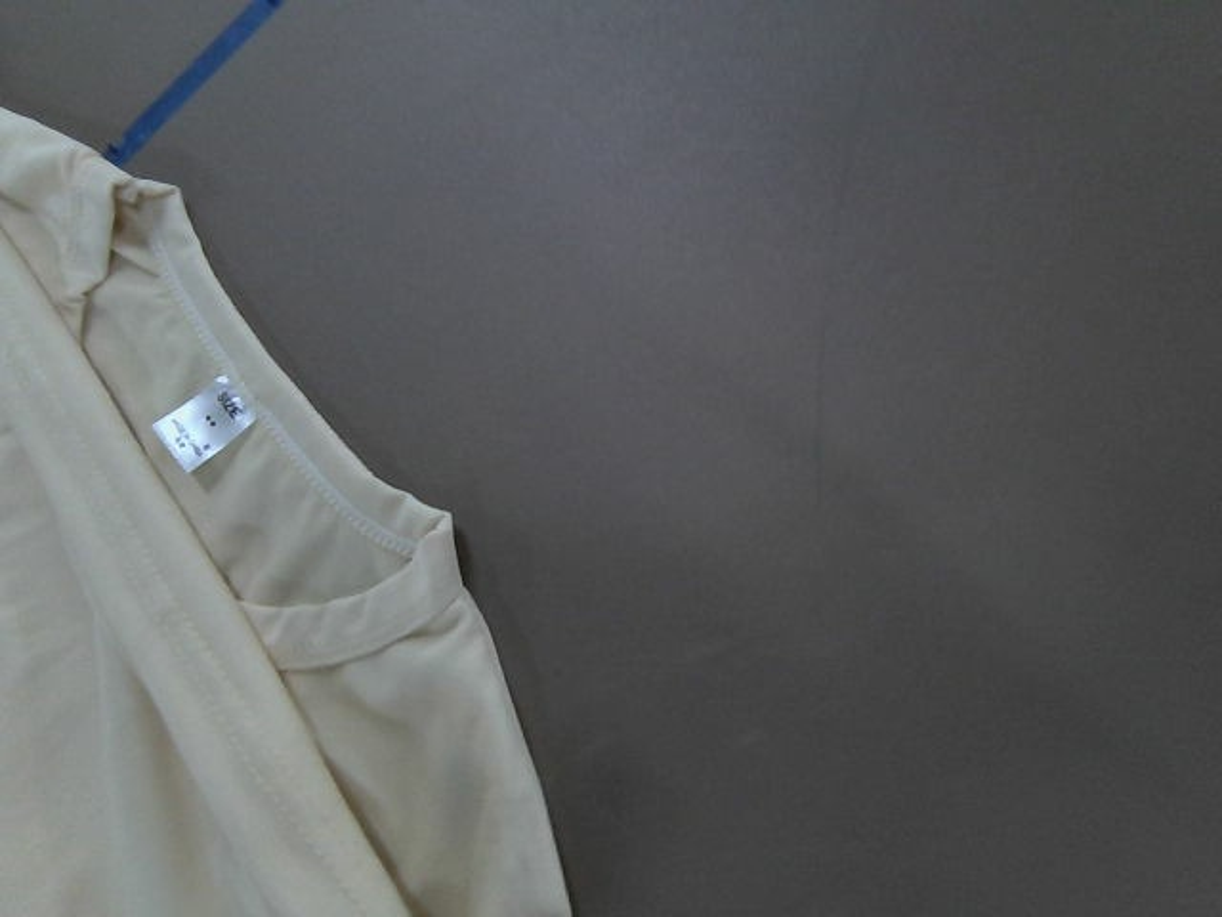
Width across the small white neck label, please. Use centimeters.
2.7 cm.
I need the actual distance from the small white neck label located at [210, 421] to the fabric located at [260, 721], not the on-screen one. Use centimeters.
9.3 cm.
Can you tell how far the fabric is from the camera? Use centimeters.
24.0 cm.
